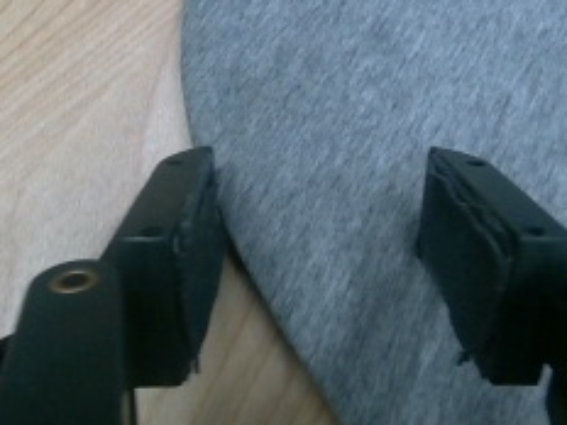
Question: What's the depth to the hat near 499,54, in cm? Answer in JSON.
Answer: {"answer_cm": 11.3}

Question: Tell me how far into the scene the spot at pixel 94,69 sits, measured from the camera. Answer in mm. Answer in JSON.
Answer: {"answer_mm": 121}

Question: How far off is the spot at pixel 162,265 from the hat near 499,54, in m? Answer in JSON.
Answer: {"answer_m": 0.085}

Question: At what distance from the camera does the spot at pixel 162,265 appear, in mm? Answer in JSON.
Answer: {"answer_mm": 74}

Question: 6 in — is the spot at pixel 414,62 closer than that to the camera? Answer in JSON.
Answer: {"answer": true}

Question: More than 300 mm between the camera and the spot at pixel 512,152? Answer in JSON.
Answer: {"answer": false}

